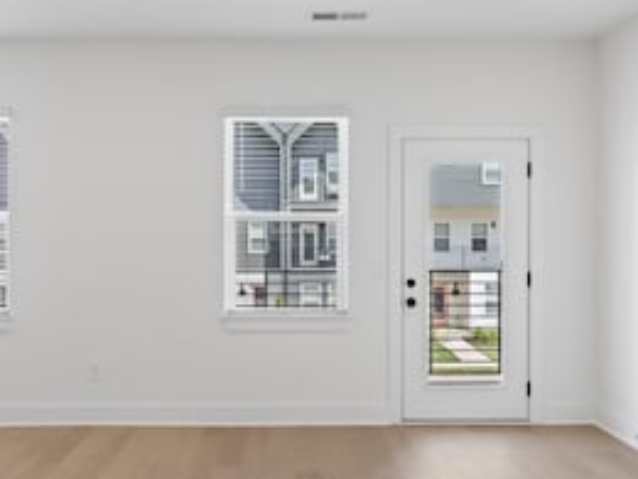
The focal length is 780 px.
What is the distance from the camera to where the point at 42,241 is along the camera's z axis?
5233 millimetres

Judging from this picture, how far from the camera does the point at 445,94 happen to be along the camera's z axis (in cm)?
573

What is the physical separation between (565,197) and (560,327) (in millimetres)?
920

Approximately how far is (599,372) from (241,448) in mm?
2647

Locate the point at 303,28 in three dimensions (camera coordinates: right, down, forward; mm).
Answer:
(-128, -1394, 5211)

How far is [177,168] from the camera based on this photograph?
5403 millimetres

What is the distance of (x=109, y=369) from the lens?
209 inches

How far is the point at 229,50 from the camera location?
18.0 ft

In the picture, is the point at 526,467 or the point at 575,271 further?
the point at 575,271

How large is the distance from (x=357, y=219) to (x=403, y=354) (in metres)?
1.01

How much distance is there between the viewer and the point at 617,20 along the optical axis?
536 centimetres

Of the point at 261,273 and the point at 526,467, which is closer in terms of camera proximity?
the point at 526,467

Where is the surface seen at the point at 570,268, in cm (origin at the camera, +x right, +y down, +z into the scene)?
(173, 21, 584)

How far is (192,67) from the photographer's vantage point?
5441 mm

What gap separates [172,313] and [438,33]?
2.64 meters

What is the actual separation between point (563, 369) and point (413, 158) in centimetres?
183

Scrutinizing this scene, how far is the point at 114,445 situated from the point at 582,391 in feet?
10.9

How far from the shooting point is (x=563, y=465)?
15.5ft

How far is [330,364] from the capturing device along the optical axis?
5.55 meters

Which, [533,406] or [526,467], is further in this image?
[533,406]

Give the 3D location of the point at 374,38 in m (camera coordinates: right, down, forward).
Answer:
(0.35, -1.39, 5.55)
